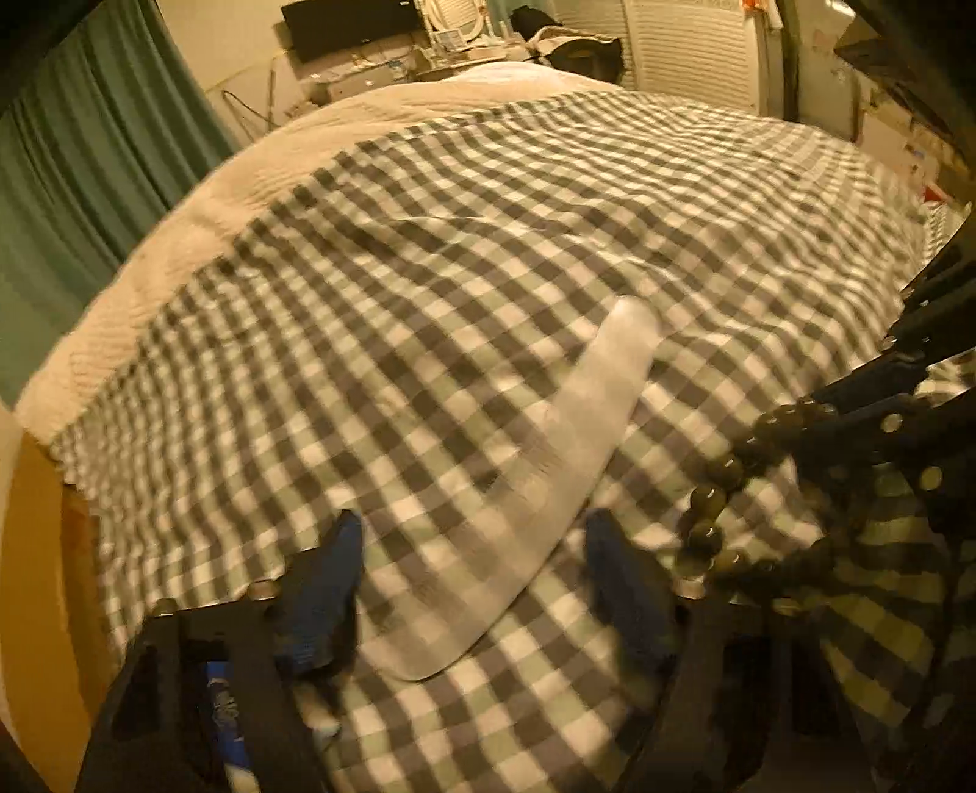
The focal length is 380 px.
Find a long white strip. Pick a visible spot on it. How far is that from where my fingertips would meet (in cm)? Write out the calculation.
Where the fingertips would meet: at (473, 515), depth ≈ 13.1 cm
Long white strip: at (534, 505), depth ≈ 11.0 cm
Forward = object depth - fingertip depth = 11.0 - 13.1 = -2.1 cm
Right of the fingertips ≈ 1.8 cm
Down from the fingertips ≈ -0.8 cm
Distance = √(forward² + right² + down²) = √((-2.1)² + 1.8² + (-0.8)²) = 2.9 cm
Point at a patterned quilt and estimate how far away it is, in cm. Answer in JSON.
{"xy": [388, 334], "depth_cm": 15.1}
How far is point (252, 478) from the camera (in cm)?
13.6
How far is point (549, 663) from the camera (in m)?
0.09
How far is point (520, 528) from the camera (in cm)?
10.8
